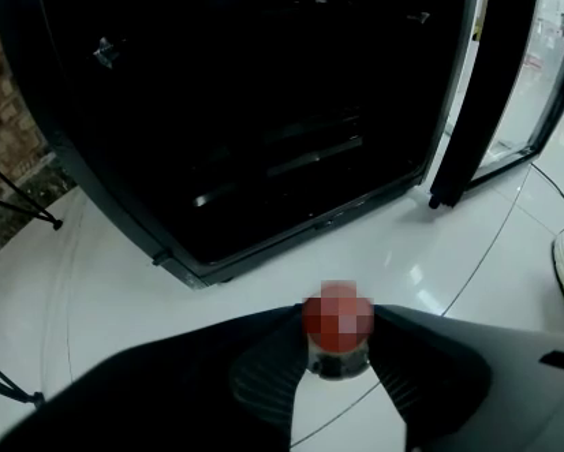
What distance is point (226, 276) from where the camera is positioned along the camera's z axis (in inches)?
10.70

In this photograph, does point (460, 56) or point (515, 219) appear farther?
point (515, 219)

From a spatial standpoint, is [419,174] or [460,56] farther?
[419,174]

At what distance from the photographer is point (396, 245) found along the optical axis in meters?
0.277

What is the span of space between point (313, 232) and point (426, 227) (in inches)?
7.31

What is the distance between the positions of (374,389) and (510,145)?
22.92 inches

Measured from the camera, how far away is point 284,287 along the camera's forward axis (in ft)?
0.946

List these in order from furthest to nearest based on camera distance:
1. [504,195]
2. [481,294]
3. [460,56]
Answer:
[504,195] → [481,294] → [460,56]

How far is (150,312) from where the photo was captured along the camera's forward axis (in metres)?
0.312

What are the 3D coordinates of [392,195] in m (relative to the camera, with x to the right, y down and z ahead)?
(0.173, -0.046, 0.291)

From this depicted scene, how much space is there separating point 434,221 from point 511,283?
167 mm

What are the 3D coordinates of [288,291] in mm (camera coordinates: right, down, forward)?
(8, 91, 284)

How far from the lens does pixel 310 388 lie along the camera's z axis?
221 mm

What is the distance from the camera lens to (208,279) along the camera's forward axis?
0.854ft

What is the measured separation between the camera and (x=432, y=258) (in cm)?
25.3

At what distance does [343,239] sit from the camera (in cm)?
30.0

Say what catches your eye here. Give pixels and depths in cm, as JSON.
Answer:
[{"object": "white floor", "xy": [464, 253], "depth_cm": 24.1}, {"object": "soda bottle", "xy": [336, 322], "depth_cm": 8.7}]

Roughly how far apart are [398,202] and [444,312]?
187 mm
